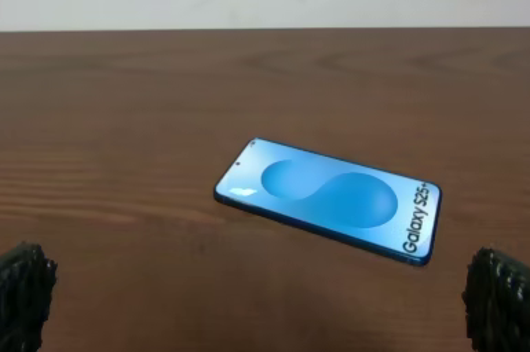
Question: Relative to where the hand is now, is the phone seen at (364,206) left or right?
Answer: right

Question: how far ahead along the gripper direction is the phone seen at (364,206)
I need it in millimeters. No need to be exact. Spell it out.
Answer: one hundred eighty-five millimetres

